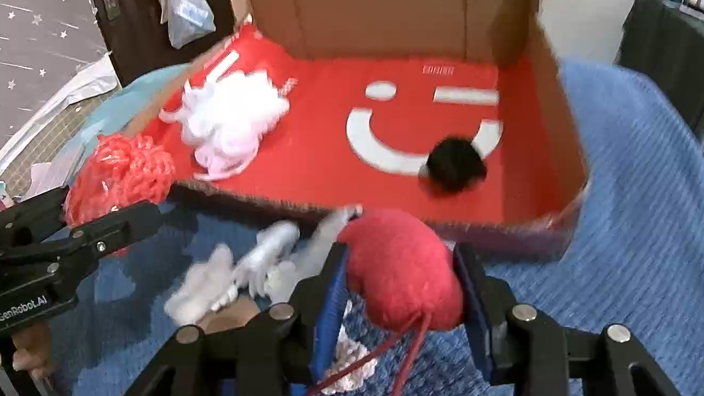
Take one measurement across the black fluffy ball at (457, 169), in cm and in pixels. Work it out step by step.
Real size ~ 3.3 cm
Edge pixels: (442, 140), (466, 187)
Size in pixels = sqrt((466 - 442)**2 + (187 - 140)**2) = 53 px
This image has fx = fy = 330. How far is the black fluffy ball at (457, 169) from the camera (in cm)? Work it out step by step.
Depth = focal length * real size / size in pixels = 330 * 3.3 / 53 = 20.5 cm
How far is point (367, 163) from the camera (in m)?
0.25
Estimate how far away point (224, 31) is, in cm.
132.8
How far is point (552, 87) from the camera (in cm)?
20.1
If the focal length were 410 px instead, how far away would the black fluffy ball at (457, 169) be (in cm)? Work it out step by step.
Depth = focal length * real size / size in pixels = 410 * 3.3 / 53 = 25.5 cm
